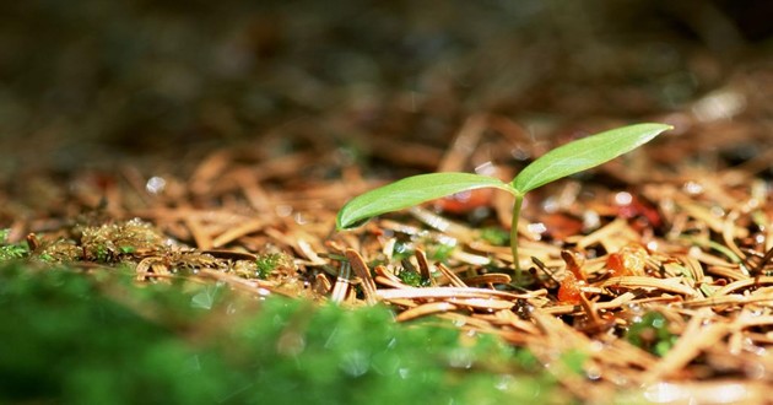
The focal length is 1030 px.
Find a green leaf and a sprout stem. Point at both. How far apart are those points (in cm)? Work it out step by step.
Green leaf: at (411, 194), depth ≈ 12.6 cm
Sprout stem: at (515, 233), depth ≈ 13.1 cm
Gap across the image ≈ 1.4 cm
Depth gap = 13.1 - 12.6 = 0.5 cm
Total distance = √(gap across the image² + depth gap²) = √(1.4² + 0.5²) = 1.5 cm
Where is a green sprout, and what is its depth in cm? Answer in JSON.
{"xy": [515, 187], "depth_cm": 12.9}
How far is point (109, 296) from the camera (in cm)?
11.1
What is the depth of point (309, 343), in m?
0.108
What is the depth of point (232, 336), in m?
0.106
